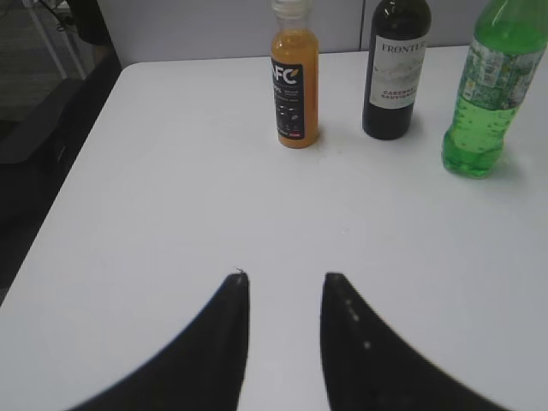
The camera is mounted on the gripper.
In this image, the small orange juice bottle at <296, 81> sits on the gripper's right.
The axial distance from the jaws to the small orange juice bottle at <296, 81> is 15 in.
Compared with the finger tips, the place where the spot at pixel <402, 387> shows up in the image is lower.
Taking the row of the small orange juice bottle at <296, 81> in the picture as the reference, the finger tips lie below it.
